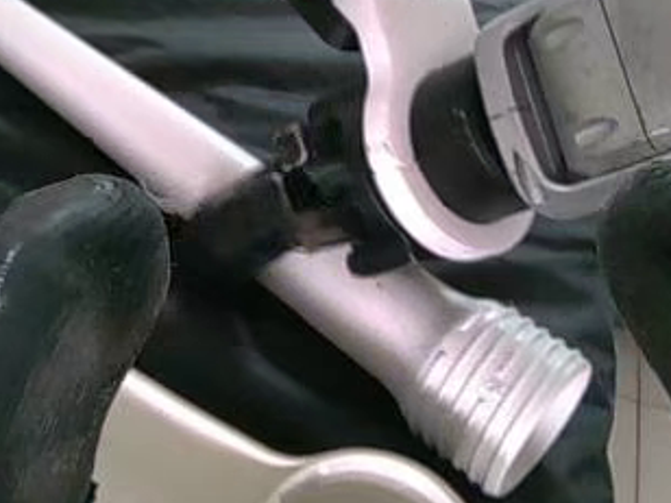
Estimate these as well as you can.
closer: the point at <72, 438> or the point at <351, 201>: the point at <72, 438>
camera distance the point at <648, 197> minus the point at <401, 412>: -188 millimetres
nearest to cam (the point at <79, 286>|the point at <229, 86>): the point at <79, 286>
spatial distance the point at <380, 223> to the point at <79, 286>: 185 millimetres
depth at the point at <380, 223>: 258 millimetres
